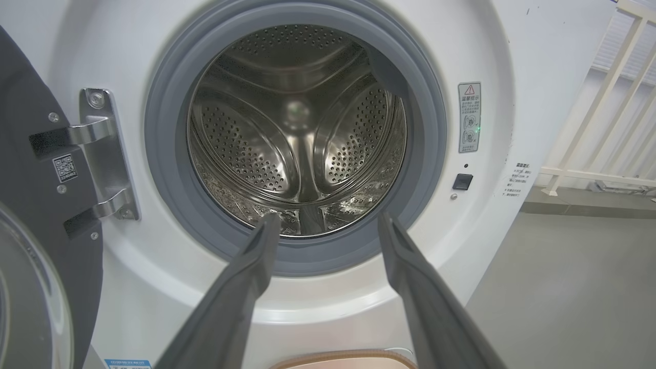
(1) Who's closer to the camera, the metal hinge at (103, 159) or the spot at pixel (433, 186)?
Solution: metal hinge at (103, 159)
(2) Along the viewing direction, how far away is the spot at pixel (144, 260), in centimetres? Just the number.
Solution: 32.9
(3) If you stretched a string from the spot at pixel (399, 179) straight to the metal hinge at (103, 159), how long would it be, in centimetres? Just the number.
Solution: 36.2
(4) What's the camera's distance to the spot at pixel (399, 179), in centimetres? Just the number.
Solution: 37.1
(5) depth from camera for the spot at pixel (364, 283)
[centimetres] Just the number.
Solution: 41.4
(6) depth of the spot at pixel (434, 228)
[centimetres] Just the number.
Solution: 37.7
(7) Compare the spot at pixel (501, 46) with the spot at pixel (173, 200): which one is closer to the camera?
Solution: spot at pixel (501, 46)
